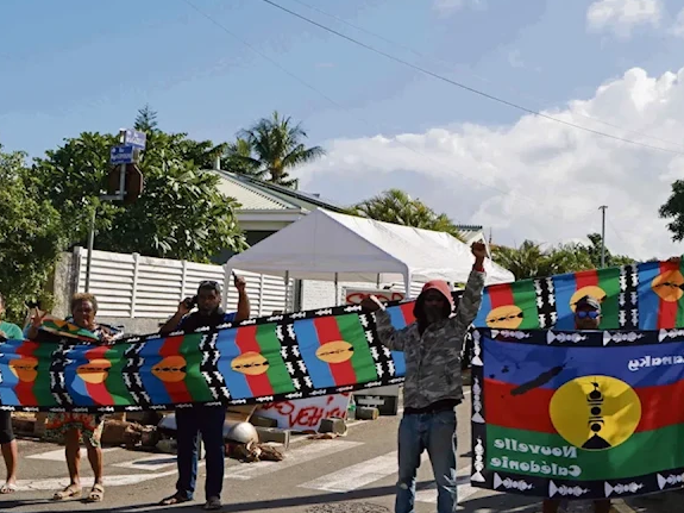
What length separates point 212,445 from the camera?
8.56 meters

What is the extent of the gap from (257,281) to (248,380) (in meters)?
18.6

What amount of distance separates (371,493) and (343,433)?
3.46 metres

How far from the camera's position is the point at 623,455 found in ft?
22.9

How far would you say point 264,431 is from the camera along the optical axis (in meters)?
11.7

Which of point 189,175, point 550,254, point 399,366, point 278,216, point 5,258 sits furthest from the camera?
point 550,254

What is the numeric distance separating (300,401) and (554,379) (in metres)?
4.96

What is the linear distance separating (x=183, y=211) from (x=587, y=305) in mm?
20938

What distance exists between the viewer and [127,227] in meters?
27.9

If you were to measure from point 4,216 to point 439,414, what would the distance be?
444 inches

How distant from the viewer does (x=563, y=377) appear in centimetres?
707

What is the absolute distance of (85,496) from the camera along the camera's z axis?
8.73 meters

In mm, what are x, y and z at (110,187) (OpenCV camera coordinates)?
(-3599, -1075, 16260)

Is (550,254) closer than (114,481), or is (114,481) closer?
(114,481)

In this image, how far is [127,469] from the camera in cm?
1026

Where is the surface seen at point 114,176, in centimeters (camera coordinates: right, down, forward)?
(-353, -124, 1628)

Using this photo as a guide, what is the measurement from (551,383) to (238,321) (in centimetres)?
278

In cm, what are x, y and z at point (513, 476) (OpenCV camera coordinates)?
(119, 153, 707)

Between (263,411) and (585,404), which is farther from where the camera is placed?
(263,411)

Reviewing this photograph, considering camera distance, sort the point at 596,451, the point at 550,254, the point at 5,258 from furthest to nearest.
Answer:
the point at 550,254 > the point at 5,258 > the point at 596,451

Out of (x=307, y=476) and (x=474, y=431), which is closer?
(x=474, y=431)

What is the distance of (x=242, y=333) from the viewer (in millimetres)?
8569

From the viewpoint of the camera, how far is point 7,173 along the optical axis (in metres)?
17.3
